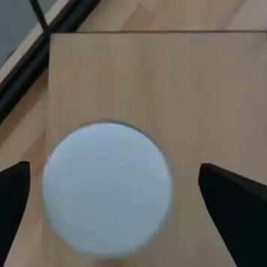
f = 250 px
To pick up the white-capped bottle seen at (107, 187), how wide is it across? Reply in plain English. 4.8 cm, roughly.
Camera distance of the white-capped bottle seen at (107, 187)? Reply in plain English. It's about 9.0 cm away.
